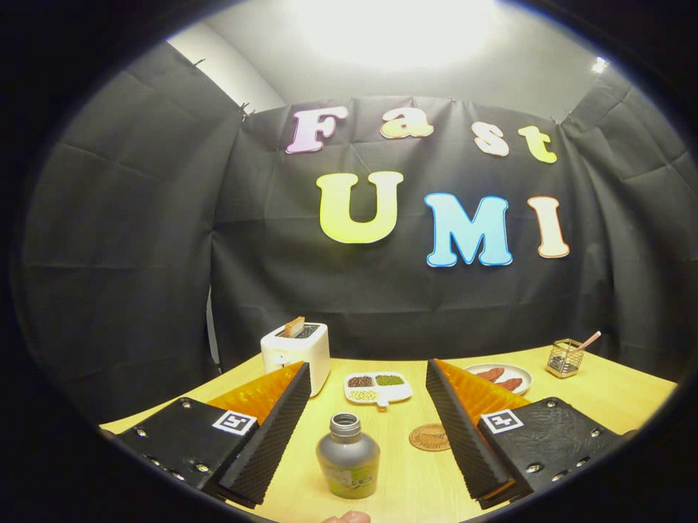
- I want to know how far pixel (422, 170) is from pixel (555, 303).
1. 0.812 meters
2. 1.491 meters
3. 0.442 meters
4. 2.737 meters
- 1
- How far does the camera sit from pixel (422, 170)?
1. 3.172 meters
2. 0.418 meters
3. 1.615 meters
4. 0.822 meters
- 4
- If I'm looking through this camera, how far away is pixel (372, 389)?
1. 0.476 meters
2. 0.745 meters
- 1
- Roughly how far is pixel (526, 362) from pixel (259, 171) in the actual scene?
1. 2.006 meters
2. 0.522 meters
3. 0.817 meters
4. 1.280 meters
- 4
